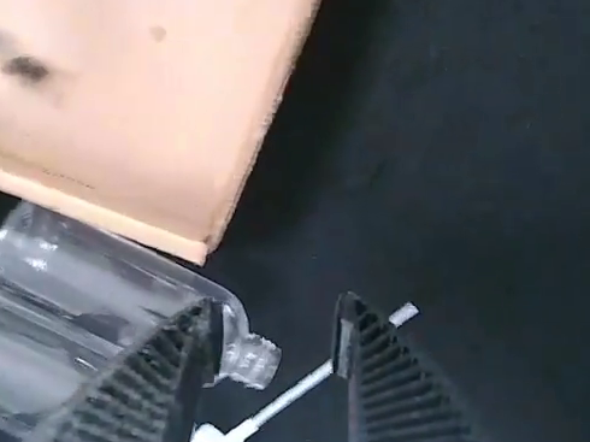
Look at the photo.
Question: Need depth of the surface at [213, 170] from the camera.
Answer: Approx. 22.0 centimetres

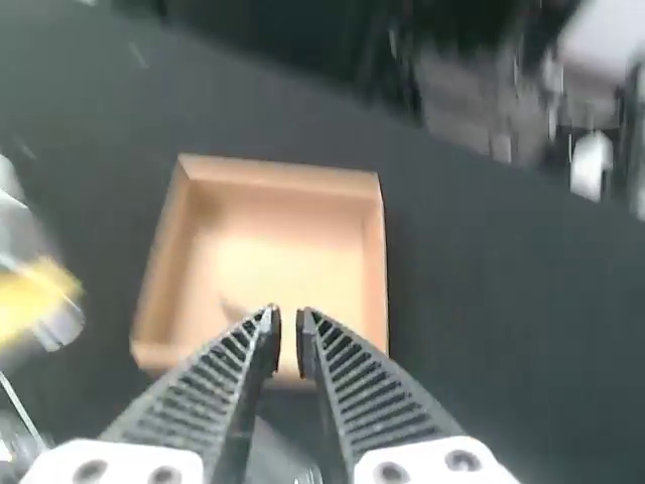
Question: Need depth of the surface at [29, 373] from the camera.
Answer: Approx. 31.0 centimetres

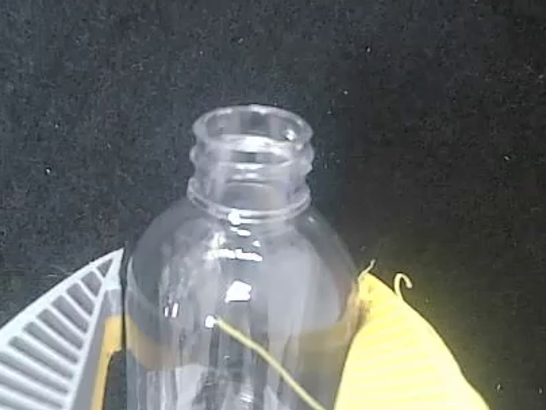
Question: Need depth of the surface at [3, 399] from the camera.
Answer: Approx. 8.7 centimetres

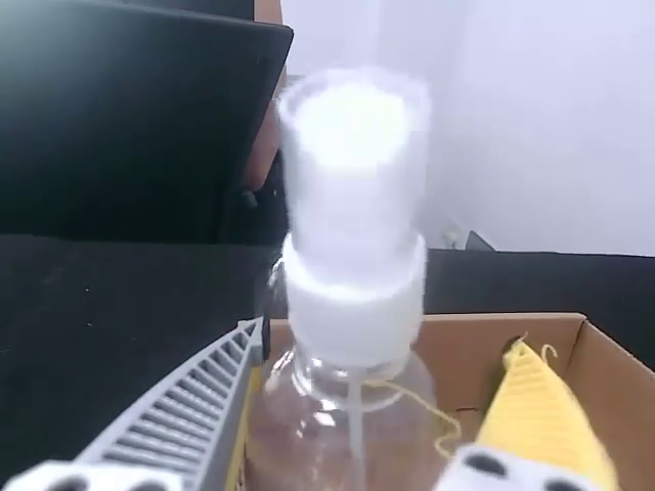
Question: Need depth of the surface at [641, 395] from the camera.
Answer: Approx. 17.7 centimetres

